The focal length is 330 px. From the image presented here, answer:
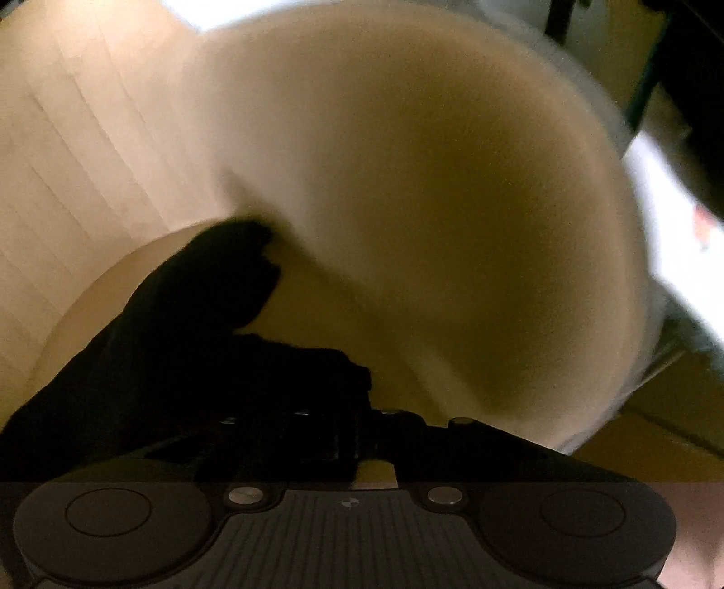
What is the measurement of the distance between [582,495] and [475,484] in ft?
0.077

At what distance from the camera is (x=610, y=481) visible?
0.164 ft

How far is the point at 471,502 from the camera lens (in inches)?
2.11

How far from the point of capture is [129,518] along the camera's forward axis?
4.3cm

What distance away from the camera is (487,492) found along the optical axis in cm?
5.5

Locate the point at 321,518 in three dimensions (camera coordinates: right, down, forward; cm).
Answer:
(-0.4, 3.4, 5.1)

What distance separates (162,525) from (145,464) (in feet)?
0.069

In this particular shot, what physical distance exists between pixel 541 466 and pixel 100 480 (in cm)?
9.4

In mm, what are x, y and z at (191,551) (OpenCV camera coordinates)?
(-24, 36, 40)

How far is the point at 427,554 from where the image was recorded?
4.2cm

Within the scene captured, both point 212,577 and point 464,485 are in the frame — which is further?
point 464,485

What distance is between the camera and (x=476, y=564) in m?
0.039

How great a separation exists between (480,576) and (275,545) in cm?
3.2

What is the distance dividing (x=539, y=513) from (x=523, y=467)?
16mm

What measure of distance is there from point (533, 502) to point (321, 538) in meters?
0.039

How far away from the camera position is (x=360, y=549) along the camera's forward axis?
44 millimetres

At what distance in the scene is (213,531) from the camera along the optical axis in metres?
0.045

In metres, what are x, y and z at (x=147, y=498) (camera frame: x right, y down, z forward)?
(-0.037, 0.034, 0.050)

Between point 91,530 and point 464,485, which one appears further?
point 464,485

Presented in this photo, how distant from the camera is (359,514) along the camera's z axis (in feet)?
0.172
